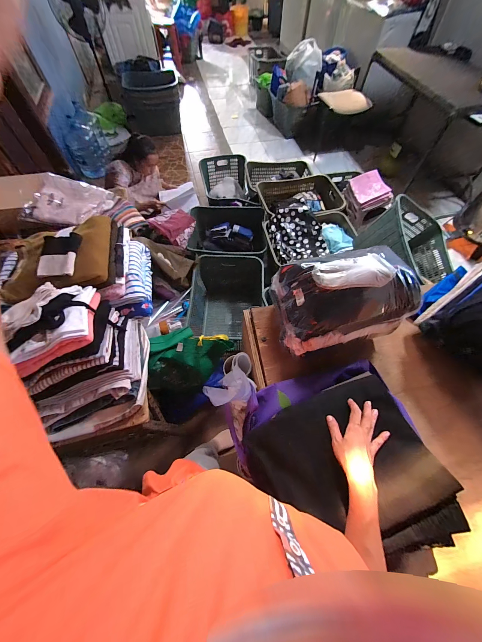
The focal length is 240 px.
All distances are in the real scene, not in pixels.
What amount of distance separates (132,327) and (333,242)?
126.1 centimetres

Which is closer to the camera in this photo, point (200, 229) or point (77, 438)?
point (77, 438)

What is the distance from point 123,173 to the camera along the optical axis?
1.71m

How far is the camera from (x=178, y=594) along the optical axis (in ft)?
0.49

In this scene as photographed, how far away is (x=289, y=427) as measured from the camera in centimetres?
51.3

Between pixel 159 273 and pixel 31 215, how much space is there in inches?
22.01

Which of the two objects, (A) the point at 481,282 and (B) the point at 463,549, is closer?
(B) the point at 463,549

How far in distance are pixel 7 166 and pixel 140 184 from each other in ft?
2.63

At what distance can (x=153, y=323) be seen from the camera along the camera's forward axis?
1.22m

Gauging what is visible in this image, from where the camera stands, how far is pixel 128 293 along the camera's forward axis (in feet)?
2.72

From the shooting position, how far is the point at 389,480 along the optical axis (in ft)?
1.47

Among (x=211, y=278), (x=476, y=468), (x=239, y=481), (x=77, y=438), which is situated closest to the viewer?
(x=239, y=481)

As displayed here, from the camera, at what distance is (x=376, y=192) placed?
1705mm

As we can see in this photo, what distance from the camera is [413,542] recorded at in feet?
1.29

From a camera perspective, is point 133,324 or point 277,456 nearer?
point 277,456

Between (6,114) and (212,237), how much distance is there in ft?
5.44

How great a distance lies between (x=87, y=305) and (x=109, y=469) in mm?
726

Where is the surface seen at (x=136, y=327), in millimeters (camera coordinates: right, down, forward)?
(-375, 25, 873)

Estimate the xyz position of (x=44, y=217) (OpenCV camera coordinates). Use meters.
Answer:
(-0.825, -0.435, 1.022)

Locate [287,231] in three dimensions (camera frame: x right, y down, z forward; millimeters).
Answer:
(303, -588, 1593)

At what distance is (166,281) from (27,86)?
6.534 feet

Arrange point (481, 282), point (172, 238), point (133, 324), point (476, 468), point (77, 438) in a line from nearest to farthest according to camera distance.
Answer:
point (476, 468), point (481, 282), point (77, 438), point (133, 324), point (172, 238)

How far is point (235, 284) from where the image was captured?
1.62 m
